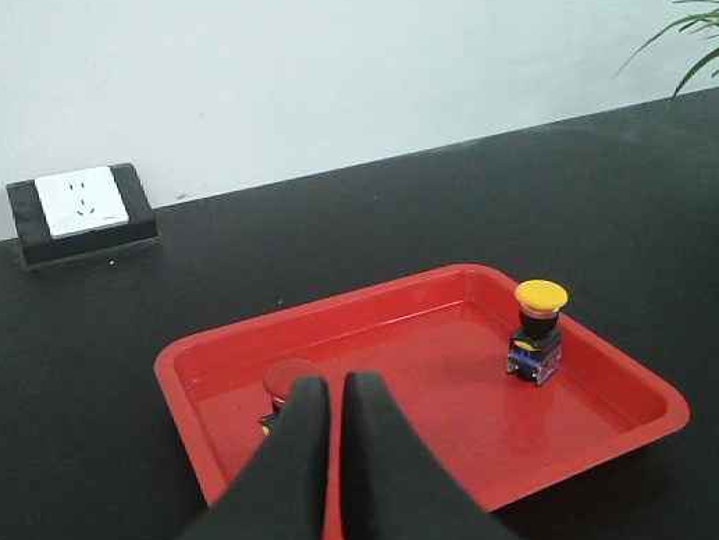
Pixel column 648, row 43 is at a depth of 48.7 in.
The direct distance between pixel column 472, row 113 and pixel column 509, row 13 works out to 6.2 in.
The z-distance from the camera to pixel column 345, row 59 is 37.5 in.
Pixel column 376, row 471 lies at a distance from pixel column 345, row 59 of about 36.4 in.
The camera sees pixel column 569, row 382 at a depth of 22.0 in.
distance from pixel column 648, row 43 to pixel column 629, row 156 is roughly 13.0 in
